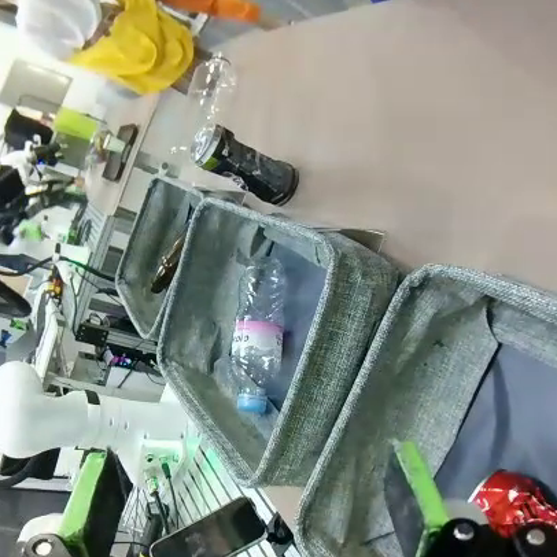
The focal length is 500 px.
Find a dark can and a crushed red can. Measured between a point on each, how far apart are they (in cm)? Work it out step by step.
Dark can: at (268, 177), depth: about 59.5 cm
Crushed red can: at (511, 500), depth: about 24.3 cm
Gap in the image plane: about 30.9 cm
Depth gap = 59.5 - 24.3 = 35.2 cm
Straight-line distance = sqrt(gap in the image plane^2 + depth gap^2) = sqrt(30.9^2 + 35.2^2) = 46.8 cm
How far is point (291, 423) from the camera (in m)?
0.38
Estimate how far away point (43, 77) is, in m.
5.02
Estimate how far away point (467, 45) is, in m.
0.40
